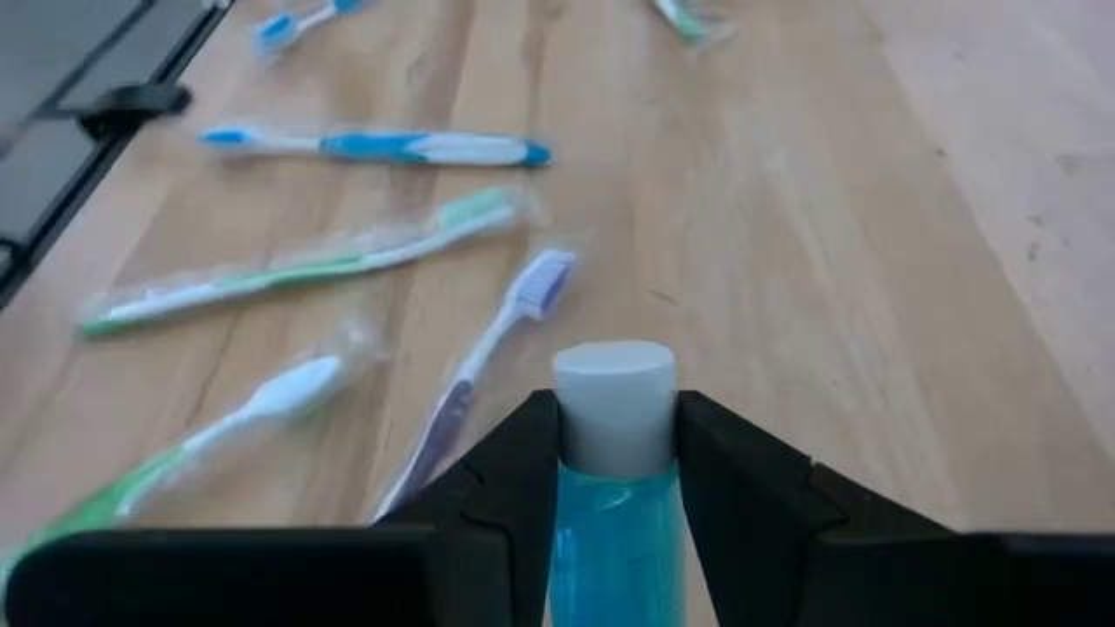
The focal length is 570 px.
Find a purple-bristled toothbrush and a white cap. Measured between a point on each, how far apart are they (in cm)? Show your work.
Purple-bristled toothbrush: pixel (540, 281), depth ≈ 21.6 cm
White cap: pixel (614, 375), depth ≈ 9.2 cm
Offset in the image plane ≈ 2.8 cm
Depth offset = 21.6 − 9.2 = 12.4 cm
Straight-line distance = √(offset in the image plane² + depth offset²) = √(2.8² + 12.4²) = 12.7 cm
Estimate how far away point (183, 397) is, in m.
0.211
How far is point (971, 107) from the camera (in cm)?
27.2
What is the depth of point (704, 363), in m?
0.202
